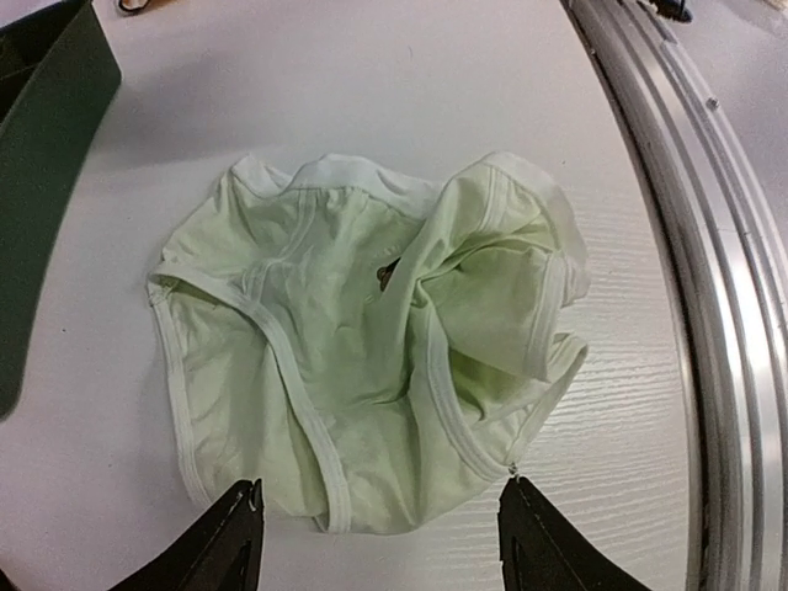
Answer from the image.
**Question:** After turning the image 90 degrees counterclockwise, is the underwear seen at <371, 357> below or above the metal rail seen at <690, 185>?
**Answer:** below

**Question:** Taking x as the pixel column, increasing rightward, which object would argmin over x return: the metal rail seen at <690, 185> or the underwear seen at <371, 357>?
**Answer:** the underwear

